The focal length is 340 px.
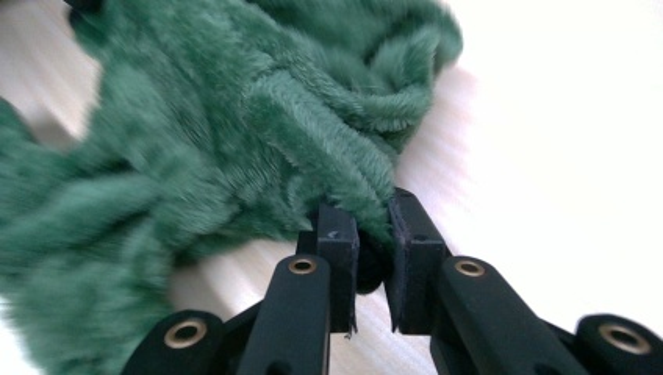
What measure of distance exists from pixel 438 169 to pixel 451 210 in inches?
0.96

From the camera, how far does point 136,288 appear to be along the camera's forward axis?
11.3cm

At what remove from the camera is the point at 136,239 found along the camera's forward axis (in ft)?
0.388

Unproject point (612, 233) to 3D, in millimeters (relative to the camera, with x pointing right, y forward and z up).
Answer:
(135, 162, -22)

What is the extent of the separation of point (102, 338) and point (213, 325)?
0.241 feet

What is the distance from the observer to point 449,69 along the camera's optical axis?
0.724 ft

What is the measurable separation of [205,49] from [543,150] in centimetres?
17.9

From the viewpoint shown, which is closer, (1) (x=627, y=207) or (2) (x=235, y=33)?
(2) (x=235, y=33)

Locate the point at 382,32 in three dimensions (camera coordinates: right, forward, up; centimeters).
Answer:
(2.2, 14.3, 6.6)

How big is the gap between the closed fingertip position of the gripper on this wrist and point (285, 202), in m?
0.024

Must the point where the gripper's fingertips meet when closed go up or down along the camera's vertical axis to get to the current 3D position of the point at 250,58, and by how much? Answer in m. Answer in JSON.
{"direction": "up", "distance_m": 0.041}

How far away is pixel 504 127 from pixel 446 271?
0.522 ft

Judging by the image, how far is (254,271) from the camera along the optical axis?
0.157 m

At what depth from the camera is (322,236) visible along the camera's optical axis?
0.074 metres

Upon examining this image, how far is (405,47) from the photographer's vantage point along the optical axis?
0.129 metres

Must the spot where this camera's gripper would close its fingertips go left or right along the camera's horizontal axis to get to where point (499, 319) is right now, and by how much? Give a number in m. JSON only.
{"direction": "right", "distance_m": 0.018}

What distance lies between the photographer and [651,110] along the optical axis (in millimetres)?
199

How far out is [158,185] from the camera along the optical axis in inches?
4.70

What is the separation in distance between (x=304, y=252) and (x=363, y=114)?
4.4 cm

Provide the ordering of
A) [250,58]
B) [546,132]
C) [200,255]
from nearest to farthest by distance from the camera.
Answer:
1. [250,58]
2. [200,255]
3. [546,132]

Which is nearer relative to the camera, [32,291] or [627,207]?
[32,291]

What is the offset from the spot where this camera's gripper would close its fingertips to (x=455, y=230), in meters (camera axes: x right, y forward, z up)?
(0.052, 0.053, -0.015)

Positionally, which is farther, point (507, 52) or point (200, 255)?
point (507, 52)

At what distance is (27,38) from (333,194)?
29.8 cm

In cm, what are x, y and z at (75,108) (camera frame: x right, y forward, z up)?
(-16.0, 21.2, 4.9)

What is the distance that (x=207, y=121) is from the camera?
0.352ft

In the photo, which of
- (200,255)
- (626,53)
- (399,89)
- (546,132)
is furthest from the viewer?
(626,53)
